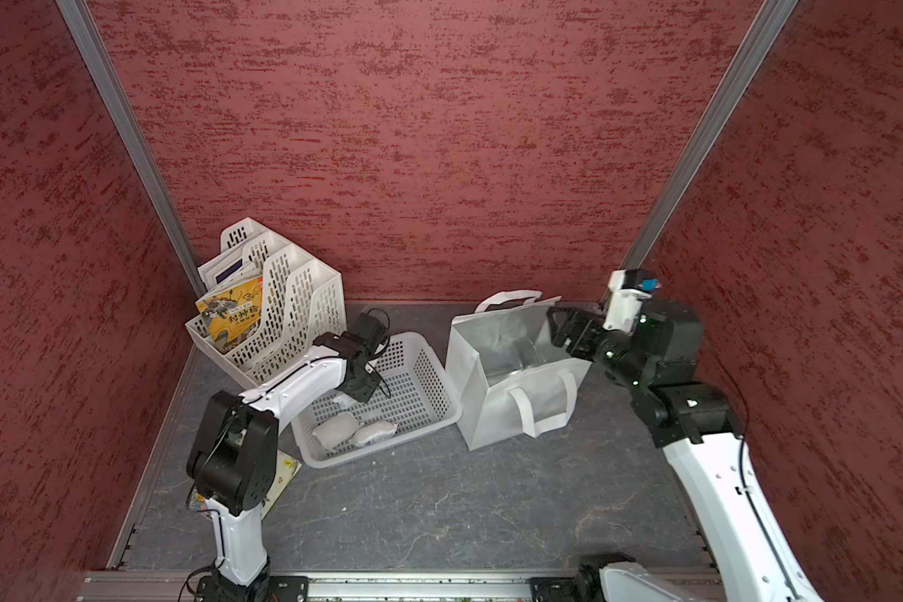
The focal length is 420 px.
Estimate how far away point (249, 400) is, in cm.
52.7
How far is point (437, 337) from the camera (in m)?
1.156
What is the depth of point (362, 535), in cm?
83.0
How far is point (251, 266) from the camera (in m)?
0.993
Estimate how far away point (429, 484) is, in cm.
89.6
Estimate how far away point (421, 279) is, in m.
1.208
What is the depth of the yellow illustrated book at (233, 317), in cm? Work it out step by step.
Real size ≈ 14.2 cm
Endpoints: (204, 329), (262, 305)
Apparent size = √((262 − 204)² + (329 − 305)²) = 63 px
Depth = focal length × real size / apparent size = 420 × 14.2 / 63 = 94.7 cm
